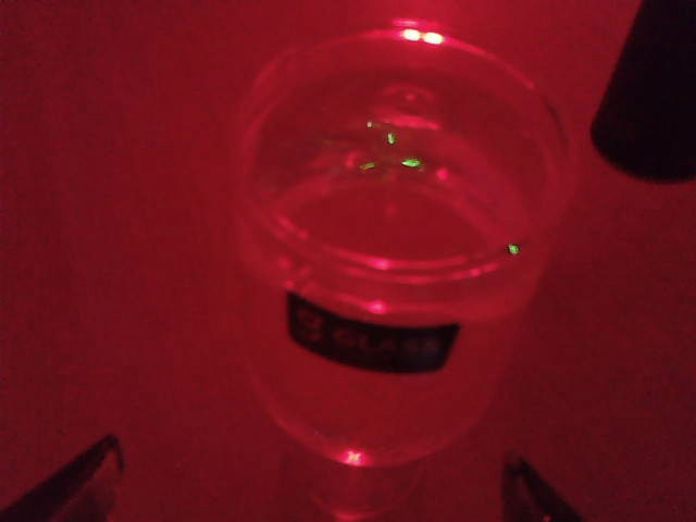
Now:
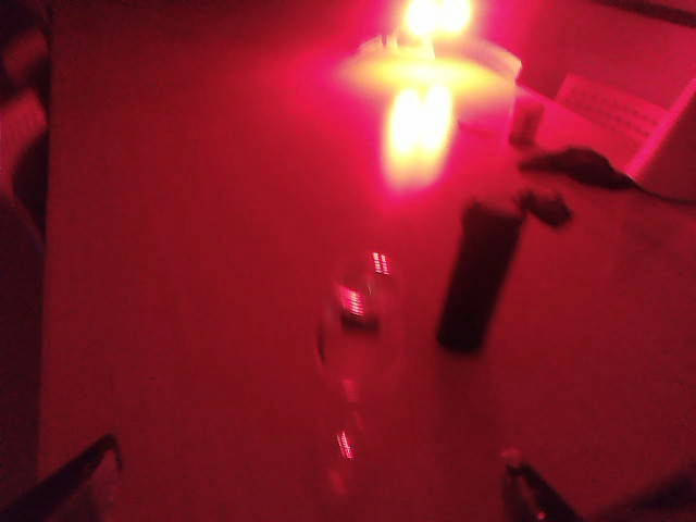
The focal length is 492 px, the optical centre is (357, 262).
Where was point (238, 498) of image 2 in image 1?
out of view
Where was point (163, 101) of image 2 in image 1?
out of view
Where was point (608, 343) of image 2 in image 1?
out of view
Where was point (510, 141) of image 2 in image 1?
out of view
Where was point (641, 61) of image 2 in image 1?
out of view
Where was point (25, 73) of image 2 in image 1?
out of view
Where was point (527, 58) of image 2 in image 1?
out of view
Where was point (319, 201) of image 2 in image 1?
out of view
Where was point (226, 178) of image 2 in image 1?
out of view
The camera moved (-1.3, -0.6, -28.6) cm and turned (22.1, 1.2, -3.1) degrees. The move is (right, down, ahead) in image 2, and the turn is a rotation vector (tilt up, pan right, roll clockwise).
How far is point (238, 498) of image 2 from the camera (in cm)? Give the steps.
Same point in image 1: out of view, so can't triangulate
Depth ≈ 46.0 cm
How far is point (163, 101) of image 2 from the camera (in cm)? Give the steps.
Same point in image 1: out of view, so can't triangulate
Depth ≈ 127.6 cm
